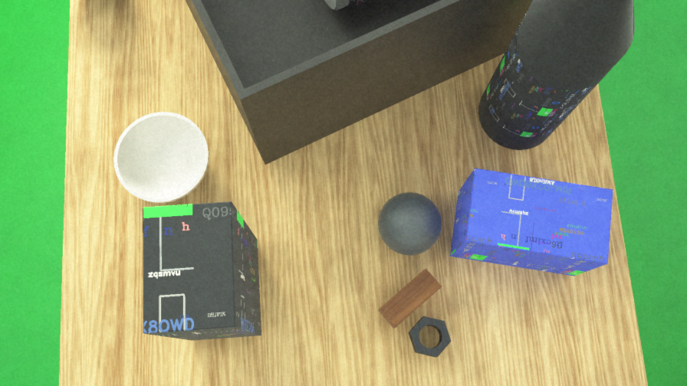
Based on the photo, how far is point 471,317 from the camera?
630 mm

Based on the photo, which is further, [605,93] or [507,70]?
[605,93]

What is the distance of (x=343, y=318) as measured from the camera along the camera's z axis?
0.629 meters

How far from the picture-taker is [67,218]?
65.0cm

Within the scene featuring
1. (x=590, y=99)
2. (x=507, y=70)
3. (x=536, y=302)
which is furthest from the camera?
(x=590, y=99)

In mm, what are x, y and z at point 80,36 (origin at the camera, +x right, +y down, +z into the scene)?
(-264, -157, 694)

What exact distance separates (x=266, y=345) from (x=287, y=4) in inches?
13.26

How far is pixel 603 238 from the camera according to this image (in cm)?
56.2

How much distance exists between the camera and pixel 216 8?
27.50 inches

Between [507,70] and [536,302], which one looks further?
[536,302]

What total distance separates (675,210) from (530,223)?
0.990 metres

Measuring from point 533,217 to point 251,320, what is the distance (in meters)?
0.244

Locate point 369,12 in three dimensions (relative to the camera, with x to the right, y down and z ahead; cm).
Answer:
(2.6, -18.2, 69.8)

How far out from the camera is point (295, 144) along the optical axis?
25.54 inches

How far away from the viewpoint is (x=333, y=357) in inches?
24.44

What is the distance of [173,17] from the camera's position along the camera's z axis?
69.9 centimetres

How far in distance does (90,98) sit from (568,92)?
446 millimetres

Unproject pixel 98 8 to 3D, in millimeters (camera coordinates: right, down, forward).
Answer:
(-248, -187, 701)

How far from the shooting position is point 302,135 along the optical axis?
0.634 m

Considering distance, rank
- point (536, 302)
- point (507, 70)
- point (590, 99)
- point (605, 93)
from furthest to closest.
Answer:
point (605, 93) > point (590, 99) > point (536, 302) > point (507, 70)
